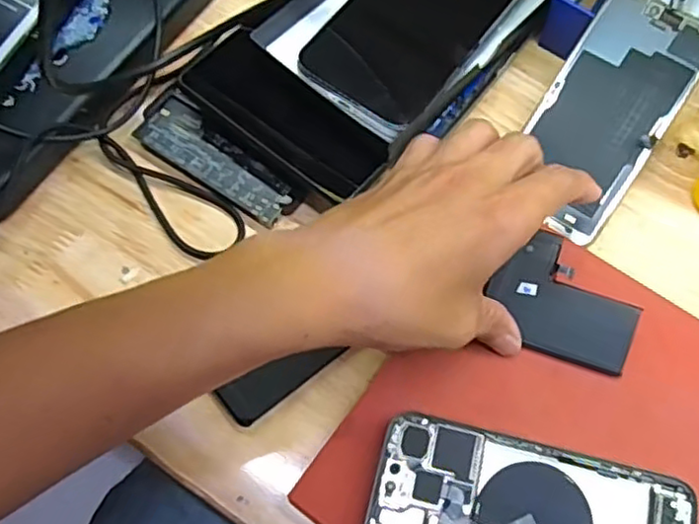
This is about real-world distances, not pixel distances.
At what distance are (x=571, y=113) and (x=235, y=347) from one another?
240mm

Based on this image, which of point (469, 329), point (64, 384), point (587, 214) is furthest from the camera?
point (587, 214)

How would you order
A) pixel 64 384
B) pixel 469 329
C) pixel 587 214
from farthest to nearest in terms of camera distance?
pixel 587 214 > pixel 469 329 > pixel 64 384

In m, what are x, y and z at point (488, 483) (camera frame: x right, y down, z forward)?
(0.065, 0.102, 0.302)

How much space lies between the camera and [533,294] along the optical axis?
1.087ft

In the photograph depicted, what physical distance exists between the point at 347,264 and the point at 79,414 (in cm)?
11.1

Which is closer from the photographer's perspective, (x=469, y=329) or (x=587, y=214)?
(x=469, y=329)

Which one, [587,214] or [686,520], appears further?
[587,214]

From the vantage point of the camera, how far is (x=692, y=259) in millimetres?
363

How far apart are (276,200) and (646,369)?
21.2 centimetres

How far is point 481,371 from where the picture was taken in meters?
0.32

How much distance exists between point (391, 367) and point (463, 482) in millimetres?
65

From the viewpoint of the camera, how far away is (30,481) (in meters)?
0.26

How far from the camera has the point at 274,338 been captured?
24.7cm

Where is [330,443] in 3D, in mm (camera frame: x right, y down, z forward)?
(-8, 87, 318)

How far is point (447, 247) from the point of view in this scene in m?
0.26

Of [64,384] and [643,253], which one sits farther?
[643,253]

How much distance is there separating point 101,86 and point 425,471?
0.28 m

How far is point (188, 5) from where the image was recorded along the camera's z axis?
42.9cm

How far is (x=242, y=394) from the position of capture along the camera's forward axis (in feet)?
1.08

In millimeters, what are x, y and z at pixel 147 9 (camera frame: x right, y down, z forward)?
(-120, -152, 421)

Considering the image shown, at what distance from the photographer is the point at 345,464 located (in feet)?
1.02

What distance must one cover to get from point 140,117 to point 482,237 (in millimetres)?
235
